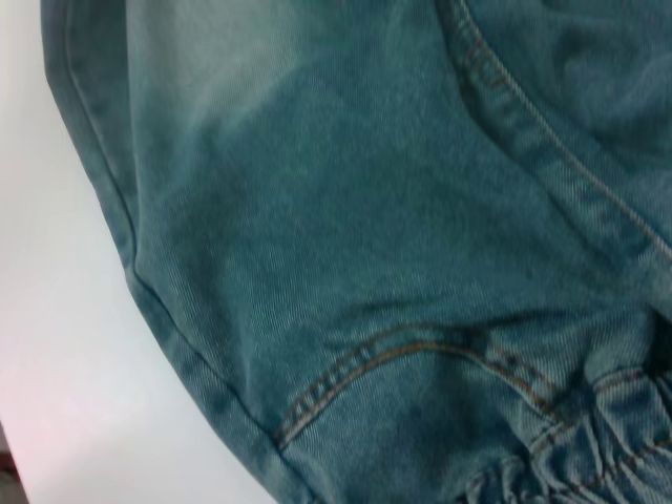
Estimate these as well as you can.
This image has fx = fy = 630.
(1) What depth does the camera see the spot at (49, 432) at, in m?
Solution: 0.294 metres
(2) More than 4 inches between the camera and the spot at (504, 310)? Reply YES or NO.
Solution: YES
